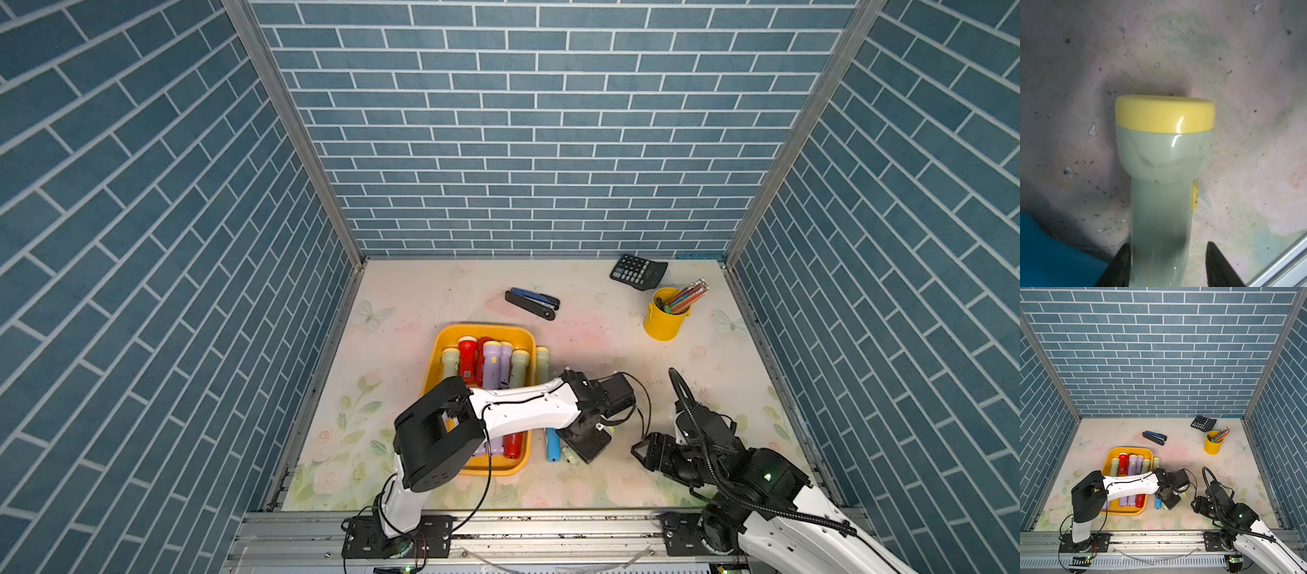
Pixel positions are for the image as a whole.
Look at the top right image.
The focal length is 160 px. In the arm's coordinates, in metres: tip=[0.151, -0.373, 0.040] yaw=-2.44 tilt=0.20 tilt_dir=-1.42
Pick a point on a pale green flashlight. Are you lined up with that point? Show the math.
Pale green flashlight: at (1162, 153)
Where the gripper would land: (1164, 214)
Offset right in the picture ≈ -0.003 m
Offset up in the picture ≈ 0.058 m
Picture right, in the arm's axes = (cos(yaw), sin(yaw)) = (cos(-2.44), sin(-2.44)) = (-0.764, -0.645)
Picture up, in the arm's axes = (-sin(yaw), cos(yaw)) = (0.645, -0.764)
Move = offset right × picture right + offset up × picture up = -0.003 × (-0.764, -0.645) + 0.058 × (0.645, -0.764) = (0.040, -0.042) m
Target = tip + move = (0.151, -0.373) + (0.040, -0.042) = (0.191, -0.415) m
Length of the move = √(0.040² + (-0.042)²) = 0.058 m
Lined up (within 0.02 m)? 0.058 ≥ 0.02, so no
